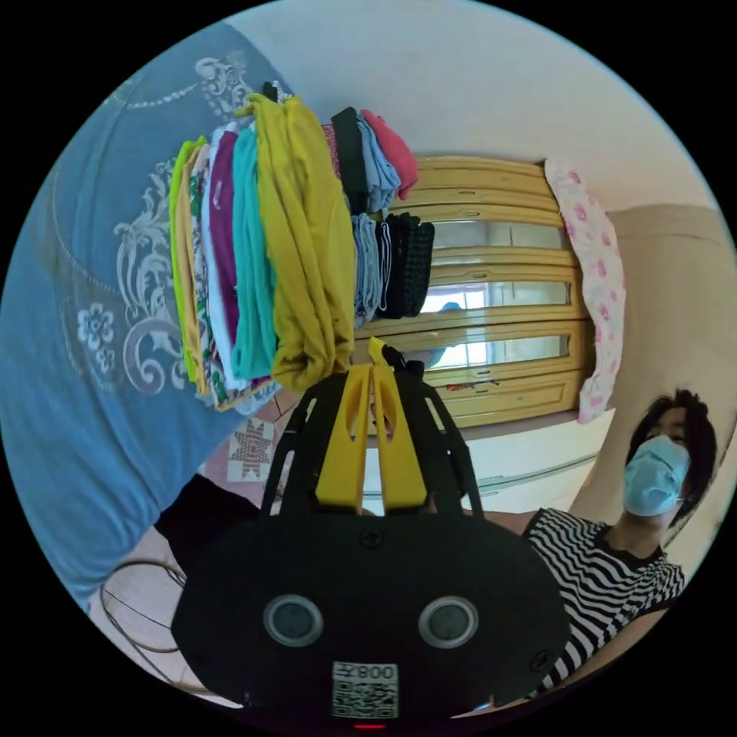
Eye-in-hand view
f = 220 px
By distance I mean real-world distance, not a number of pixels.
Point x=553, y=349 and point x=500, y=319 sit about 0.7 meters from each other.
Looking at point x=447, y=355 and point x=480, y=279, what sits nearer the lens is point x=480, y=279.
Looking through the camera, point x=500, y=319 is about 1.8 meters away.
Of point x=553, y=349 and point x=477, y=216, the shallower in depth is point x=477, y=216.
